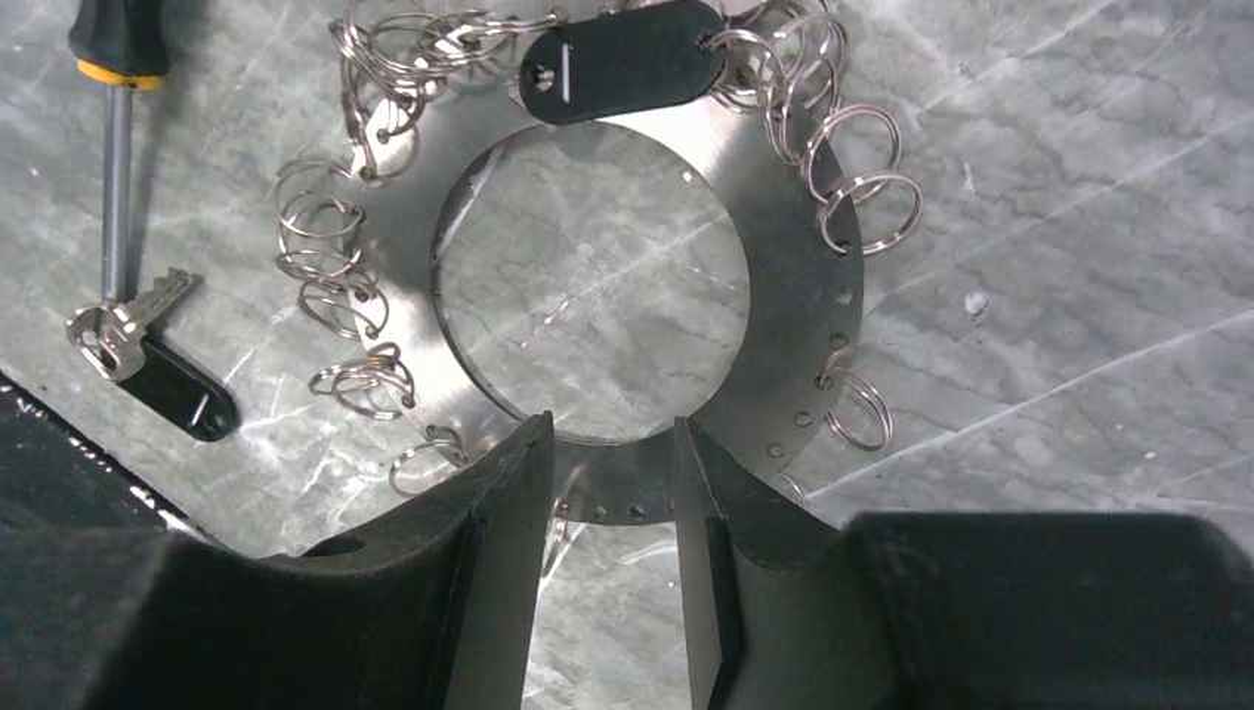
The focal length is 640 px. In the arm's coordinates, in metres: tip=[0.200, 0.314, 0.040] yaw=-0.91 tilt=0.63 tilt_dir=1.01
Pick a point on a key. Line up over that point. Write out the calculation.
Key: pixel (107, 329)
Going straight down, the gripper lands at: (644, 391)
Error right in the picture ≈ -0.174 m
Error up in the picture ≈ 0.011 m
Picture right, in the arm's axes = (cos(yaw), sin(yaw)) = (cos(-0.91), sin(-0.91)) = (0.614, -0.790)
Picture up, in the arm's axes = (-sin(yaw), cos(yaw)) = (0.790, 0.614)
Move = error right × picture right + error up × picture up = -0.174 × (0.614, -0.790) + 0.011 × (0.790, 0.614) = (-0.098, 0.144) m
Target = tip + move = (0.200, 0.314) + (-0.098, 0.144) = (0.102, 0.458) m
Distance to move = √((-0.098)² + 0.144²) = 0.174 m
Already lined up (within 0.02 m)? 0.174 ≥ 0.02, so no
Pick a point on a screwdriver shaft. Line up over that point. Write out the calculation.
Screwdriver shaft: pixel (116, 92)
Going straight down, the gripper lands at: (644, 391)
Error right in the picture ≈ -0.142 m
Error up in the picture ≈ 0.080 m
Picture right, in the arm's axes = (cos(yaw), sin(yaw)) = (cos(-0.91), sin(-0.91)) = (0.614, -0.790)
Picture up, in the arm's axes = (-sin(yaw), cos(yaw)) = (0.790, 0.614)
Move = error right × picture right + error up × picture up = -0.142 × (0.614, -0.790) + 0.080 × (0.790, 0.614) = (-0.024, 0.161) m
Target = tip + move = (0.200, 0.314) + (-0.024, 0.161) = (0.176, 0.475) m
Distance to move = √((-0.024)² + 0.161²) = 0.163 m
Already lined up (within 0.02 m)? 0.163 ≥ 0.02, so no
